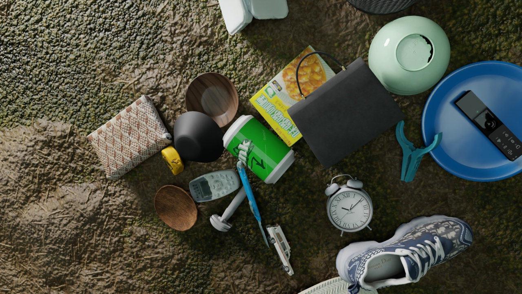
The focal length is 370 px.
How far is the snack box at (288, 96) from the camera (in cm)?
76.9
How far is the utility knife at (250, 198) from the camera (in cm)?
79.5
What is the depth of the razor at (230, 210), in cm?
81.3
